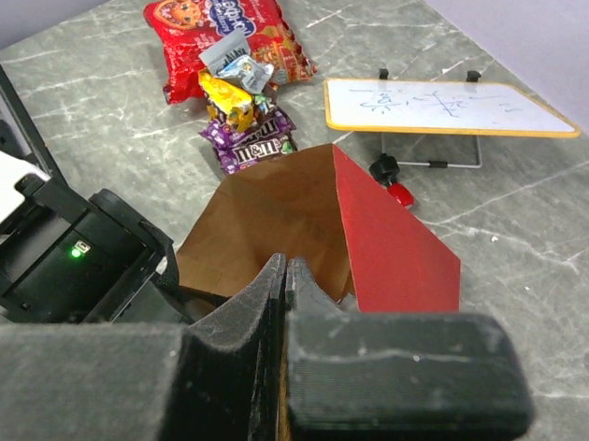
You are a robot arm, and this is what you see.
### Along the viewing direction, how far away is the point at (532,240)? In centimeters, please. Just the number.
50.8

### Where in the image do you see a purple packet, and how far from the camera (in centimeters)?
(242,135), 53.0 centimetres

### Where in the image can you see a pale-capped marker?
Pale-capped marker not found.

### Quick one: how much further out is the point at (481,20) than the point at (71,218)? In centimeters, please. Just the number.
41.9

### Measure how far the small red-and-black marker seen at (395,178) and the point at (68,33) are from each other. In centimeters, please. Just the number.
63.6

